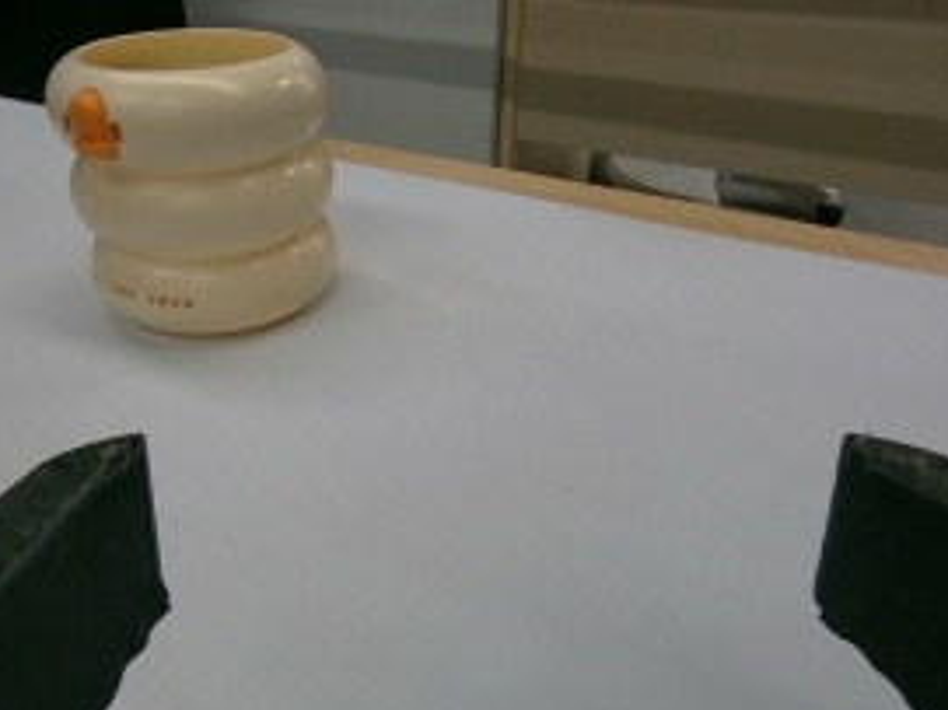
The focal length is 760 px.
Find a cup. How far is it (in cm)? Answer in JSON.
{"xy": [194, 180], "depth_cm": 26.7}
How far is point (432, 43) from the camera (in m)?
1.456
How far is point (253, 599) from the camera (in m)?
0.198
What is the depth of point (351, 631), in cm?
19.0
